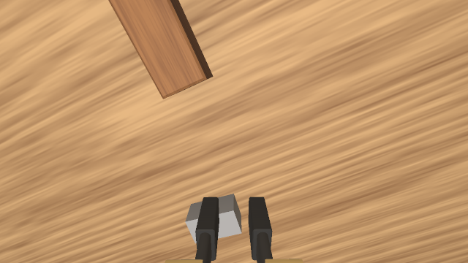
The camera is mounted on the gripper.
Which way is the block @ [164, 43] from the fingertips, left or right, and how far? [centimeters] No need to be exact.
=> 4 centimeters left.
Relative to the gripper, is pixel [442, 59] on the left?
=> No.
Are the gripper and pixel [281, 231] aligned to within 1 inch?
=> No.
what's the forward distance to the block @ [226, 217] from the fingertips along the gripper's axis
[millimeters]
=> 19 millimeters.
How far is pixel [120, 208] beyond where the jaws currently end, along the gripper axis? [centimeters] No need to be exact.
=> 4 centimeters.
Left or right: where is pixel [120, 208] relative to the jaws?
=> Left.
